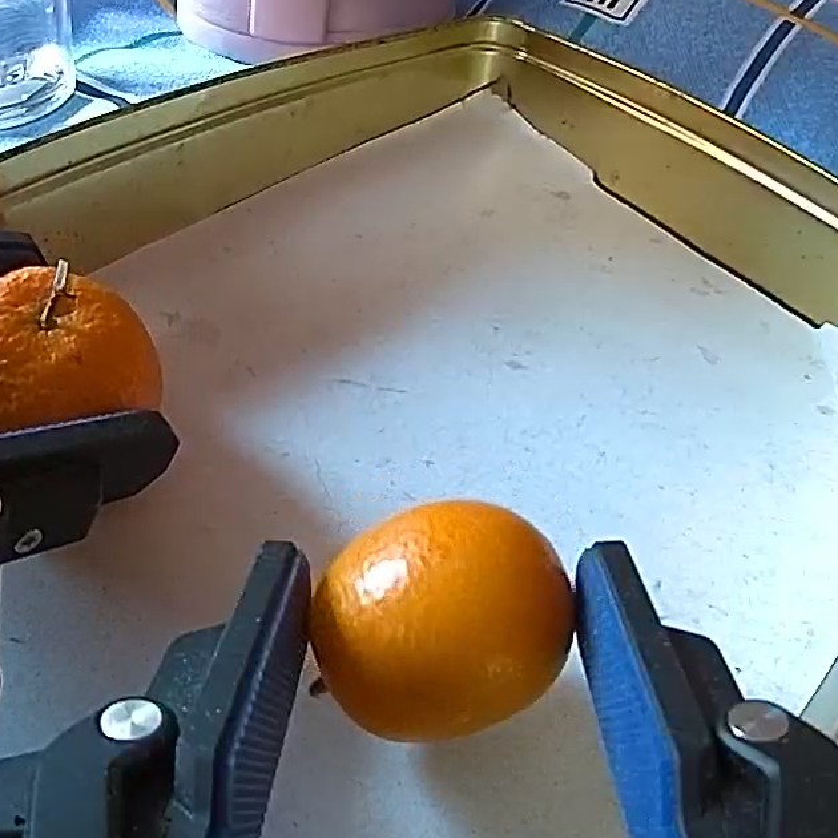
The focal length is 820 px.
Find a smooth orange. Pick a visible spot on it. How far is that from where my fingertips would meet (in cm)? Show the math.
Where the fingertips would meet: at (443, 578), depth ≈ 12.9 cm
Smooth orange: at (440, 620), depth ≈ 10.0 cm
Ahead = object depth - fingertip depth = 10.0 - 12.9 = -2.9 cm
Right of the fingertips ≈ -0.1 cm
Down from the fingertips ≈ -0.3 cm
Straight-line distance = √(ahead² + right² + down²) = √((-2.9)² + (-0.1)² + (-0.3)²) = 2.9 cm
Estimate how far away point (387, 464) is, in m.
0.176
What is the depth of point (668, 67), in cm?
32.3
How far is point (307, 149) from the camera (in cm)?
24.0
